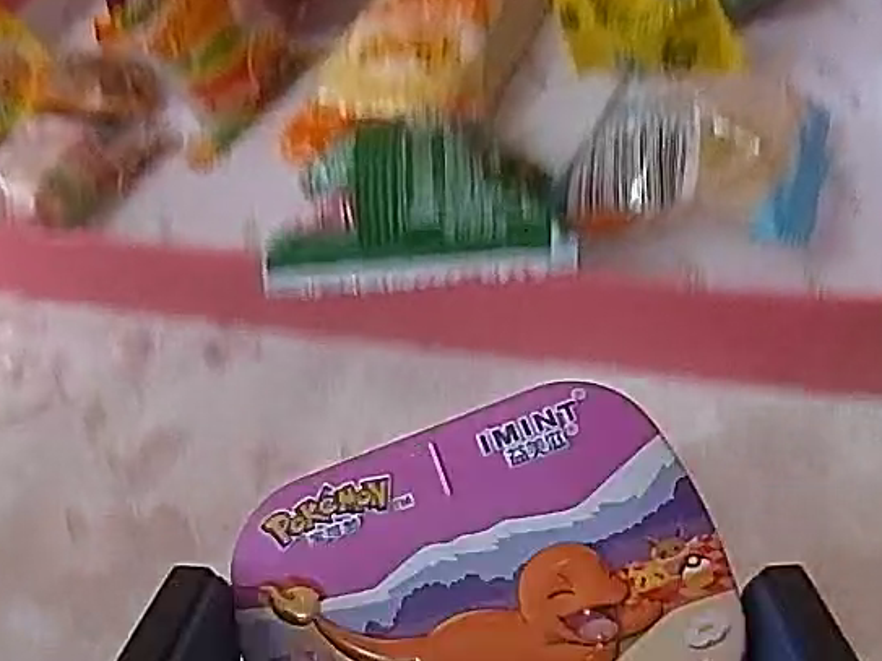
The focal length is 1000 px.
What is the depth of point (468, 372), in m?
0.20
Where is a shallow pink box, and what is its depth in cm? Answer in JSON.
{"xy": [696, 301], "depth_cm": 16.8}
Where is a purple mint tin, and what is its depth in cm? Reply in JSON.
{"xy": [488, 609], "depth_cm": 11.2}
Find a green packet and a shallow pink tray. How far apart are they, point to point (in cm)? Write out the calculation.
Green packet: pixel (415, 198), depth ~ 17.5 cm
Shallow pink tray: pixel (777, 338), depth ~ 17.2 cm
Offset in the image plane ~ 6.9 cm
Depth offset = 17.5 - 17.2 = 0.3 cm
Distance = sqrt(offset in the image plane**2 + depth offset**2) = sqrt(6.9**2 + 0.3**2) = 6.9 cm
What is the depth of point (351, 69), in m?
0.23
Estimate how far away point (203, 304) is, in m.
0.21
